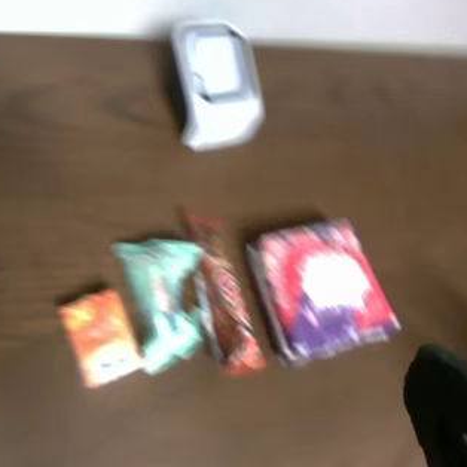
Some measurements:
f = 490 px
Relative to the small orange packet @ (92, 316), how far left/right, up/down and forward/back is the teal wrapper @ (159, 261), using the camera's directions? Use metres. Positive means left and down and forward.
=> [-0.059, -0.046, 0.029]
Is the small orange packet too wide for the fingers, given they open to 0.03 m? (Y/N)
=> Y
